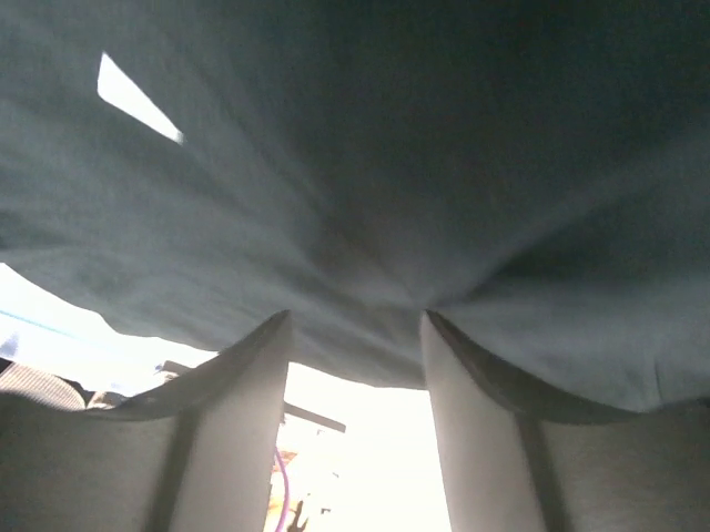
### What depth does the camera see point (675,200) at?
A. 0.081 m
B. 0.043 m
A

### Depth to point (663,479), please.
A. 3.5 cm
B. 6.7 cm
A

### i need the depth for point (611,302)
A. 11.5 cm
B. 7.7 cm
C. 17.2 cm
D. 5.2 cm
A

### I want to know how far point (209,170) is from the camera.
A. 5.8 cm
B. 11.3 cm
B

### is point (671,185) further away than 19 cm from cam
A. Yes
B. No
B

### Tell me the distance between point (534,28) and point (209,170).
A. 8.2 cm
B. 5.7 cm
A

